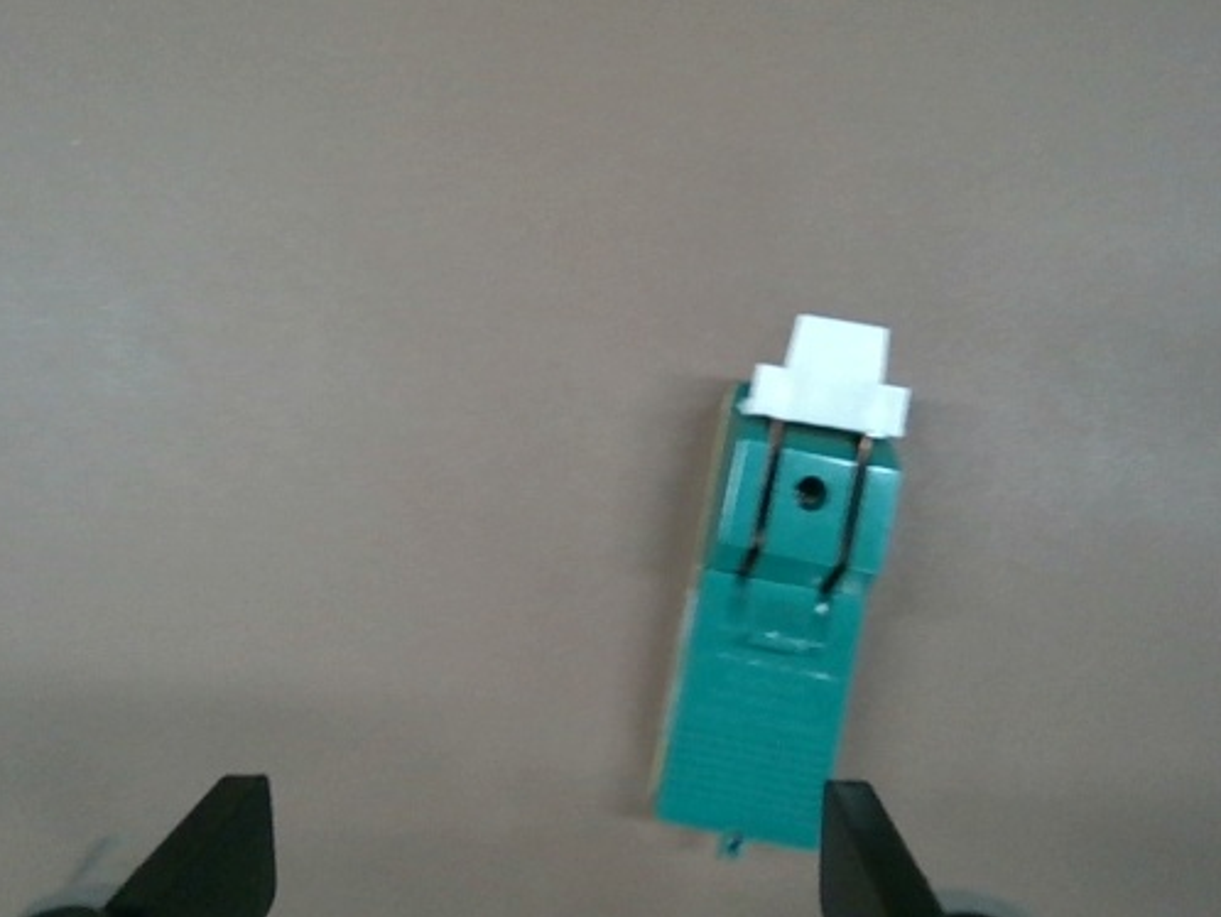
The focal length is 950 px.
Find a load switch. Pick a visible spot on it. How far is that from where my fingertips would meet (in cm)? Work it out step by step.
Where the fingertips would meet: pixel (546, 835), depth ≈ 16.4 cm
Load switch: pixel (783, 616), depth ≈ 24.4 cm
Ahead = object depth - fingertip depth = 24.4 - 16.4 = 8.0 cm
Right of the fingertips ≈ 5.6 cm
Down from the fingertips ≈ -2.6 cm
Distance = √(ahead² + right² + down²) = √(8.0² + 5.6² + (-2.6)²) = 10.1 cm
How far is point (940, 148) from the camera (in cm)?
28.7
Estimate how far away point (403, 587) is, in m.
0.280
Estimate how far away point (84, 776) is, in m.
0.277
